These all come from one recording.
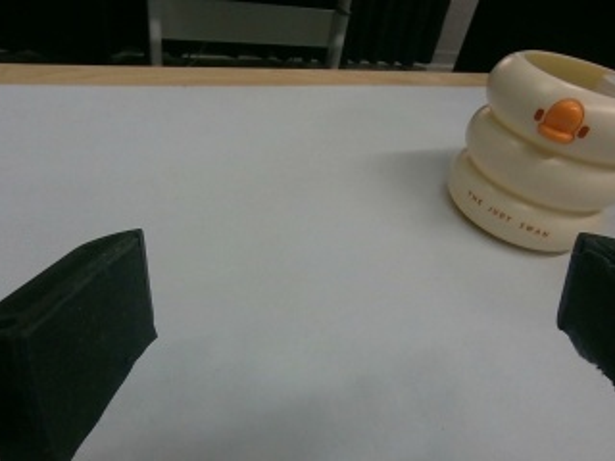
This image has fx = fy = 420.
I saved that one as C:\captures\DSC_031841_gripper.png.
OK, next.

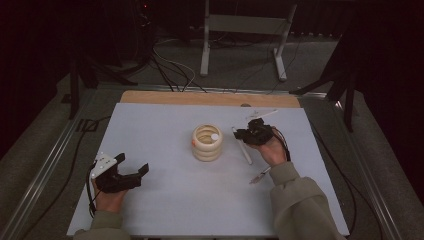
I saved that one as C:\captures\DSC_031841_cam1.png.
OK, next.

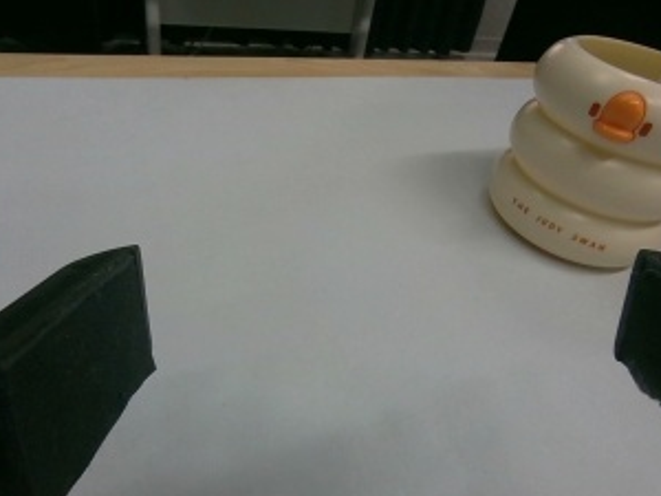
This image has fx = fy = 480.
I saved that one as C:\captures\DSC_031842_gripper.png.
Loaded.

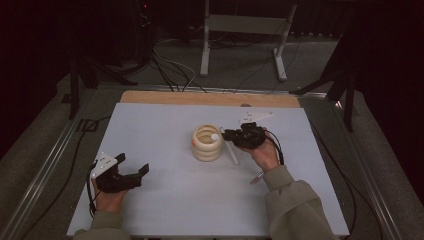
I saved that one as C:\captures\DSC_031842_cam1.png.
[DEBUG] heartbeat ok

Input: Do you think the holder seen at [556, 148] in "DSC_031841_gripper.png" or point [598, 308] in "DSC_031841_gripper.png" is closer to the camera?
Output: Point [598, 308] in "DSC_031841_gripper.png"
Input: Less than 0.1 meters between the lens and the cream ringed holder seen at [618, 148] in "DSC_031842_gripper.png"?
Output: No
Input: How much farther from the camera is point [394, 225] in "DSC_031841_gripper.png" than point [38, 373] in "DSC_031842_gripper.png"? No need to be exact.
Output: 0.20 meters
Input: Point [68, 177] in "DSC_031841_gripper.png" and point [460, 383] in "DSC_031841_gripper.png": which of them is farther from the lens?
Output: Point [68, 177] in "DSC_031841_gripper.png"
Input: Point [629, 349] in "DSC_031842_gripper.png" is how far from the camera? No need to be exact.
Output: 0.08 meters
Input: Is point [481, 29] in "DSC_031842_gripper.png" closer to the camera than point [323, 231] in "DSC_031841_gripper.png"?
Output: No
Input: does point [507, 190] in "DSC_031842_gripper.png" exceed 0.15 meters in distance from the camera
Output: Yes
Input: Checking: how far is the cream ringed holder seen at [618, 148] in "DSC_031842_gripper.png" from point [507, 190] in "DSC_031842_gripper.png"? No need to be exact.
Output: 0.06 meters
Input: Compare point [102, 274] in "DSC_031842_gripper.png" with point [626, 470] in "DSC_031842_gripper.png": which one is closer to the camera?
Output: Point [102, 274] in "DSC_031842_gripper.png"
